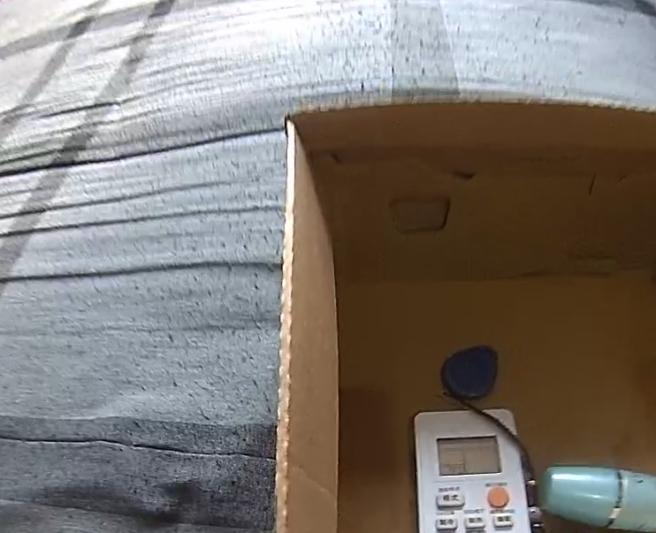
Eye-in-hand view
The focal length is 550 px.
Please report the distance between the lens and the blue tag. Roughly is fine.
10 inches
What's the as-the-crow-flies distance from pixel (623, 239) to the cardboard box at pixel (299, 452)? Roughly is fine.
9 inches
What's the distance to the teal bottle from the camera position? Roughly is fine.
7 inches
